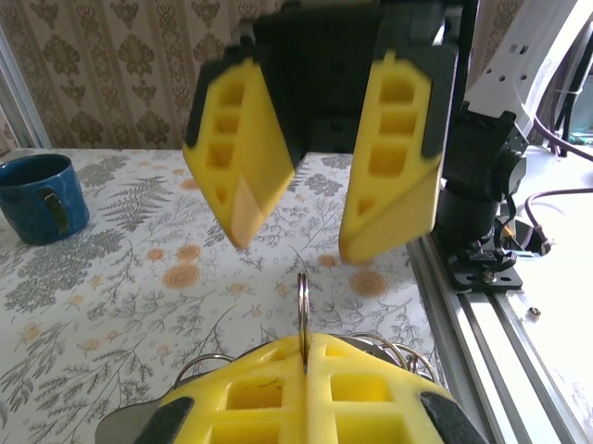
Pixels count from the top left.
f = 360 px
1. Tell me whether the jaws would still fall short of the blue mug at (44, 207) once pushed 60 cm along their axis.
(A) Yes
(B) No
B
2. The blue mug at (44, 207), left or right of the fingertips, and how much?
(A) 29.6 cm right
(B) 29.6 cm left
B
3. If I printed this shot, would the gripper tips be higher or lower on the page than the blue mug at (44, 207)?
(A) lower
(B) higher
A
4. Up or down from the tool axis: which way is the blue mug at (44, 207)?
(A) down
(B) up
A
